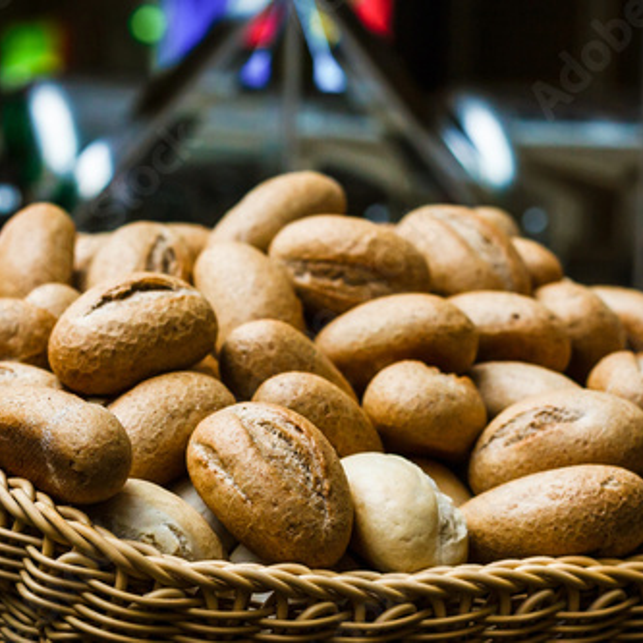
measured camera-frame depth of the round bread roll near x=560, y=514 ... 828 mm
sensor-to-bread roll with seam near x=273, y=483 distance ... 802 mm
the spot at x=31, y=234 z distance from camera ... 1083 mm
